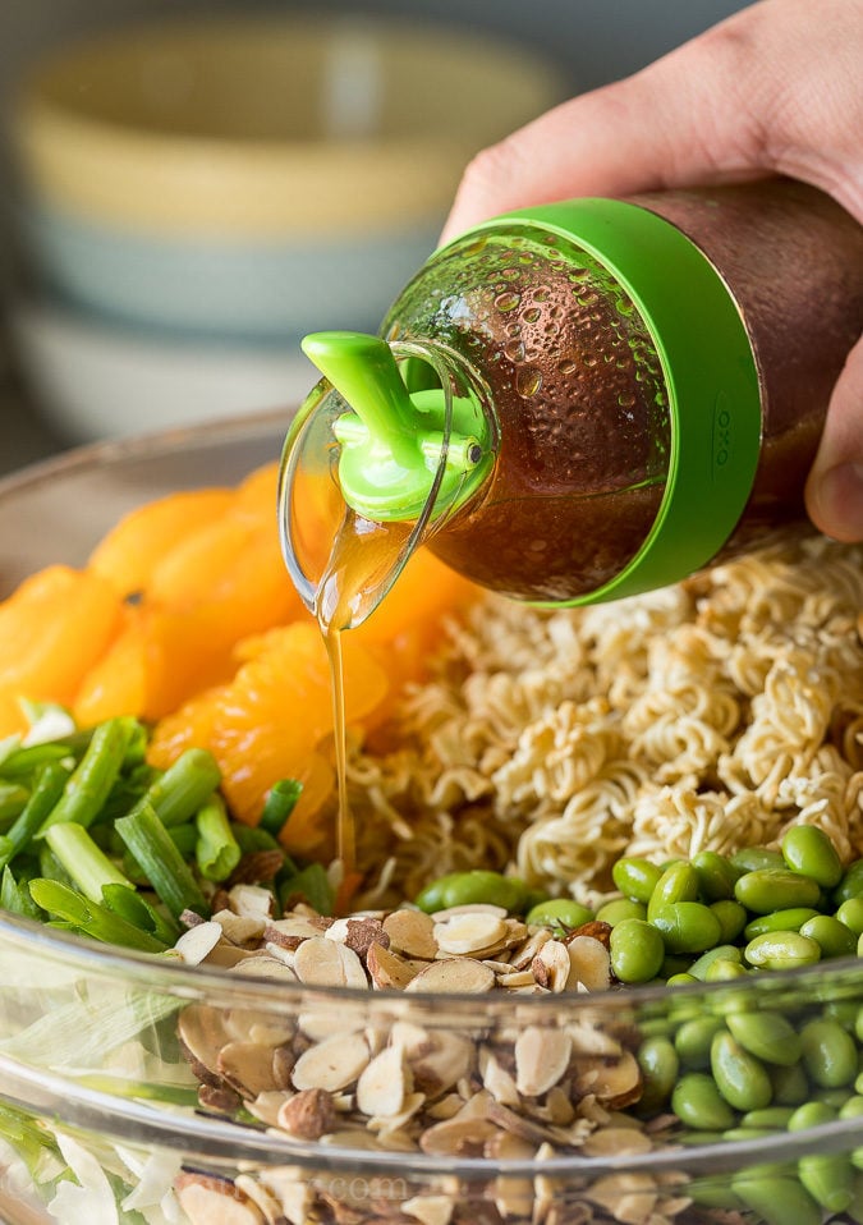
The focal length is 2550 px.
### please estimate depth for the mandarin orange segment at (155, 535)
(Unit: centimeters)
It's about 51.2 cm away.

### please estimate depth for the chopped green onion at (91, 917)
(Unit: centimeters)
It's about 39.9 cm away.

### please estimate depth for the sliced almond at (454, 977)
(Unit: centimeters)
It's about 38.7 cm away.

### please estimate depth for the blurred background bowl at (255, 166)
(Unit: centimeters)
It's about 71.2 cm away.

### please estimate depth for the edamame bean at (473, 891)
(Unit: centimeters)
It's about 43.2 cm away.

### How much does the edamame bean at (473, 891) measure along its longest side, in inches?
Around 0.7 in, longest side.

